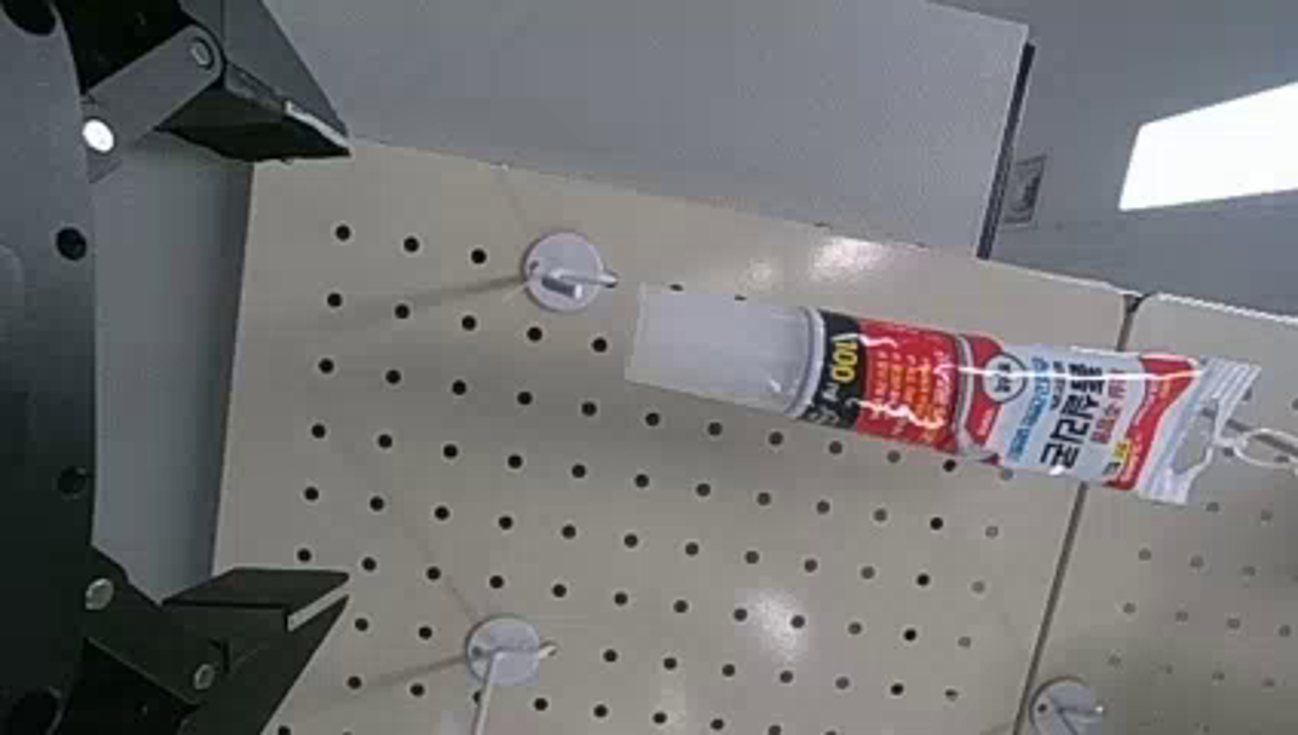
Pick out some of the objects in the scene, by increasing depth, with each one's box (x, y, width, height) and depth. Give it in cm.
1. white wall hook: [523, 233, 95, 79], 29.0 cm
2. beige pegboard: [217, 144, 907, 591], 29.5 cm
3. white wall hook: [465, 616, 92, 119], 30.8 cm
4. beige pegboard: [1044, 297, 254, 438], 33.9 cm

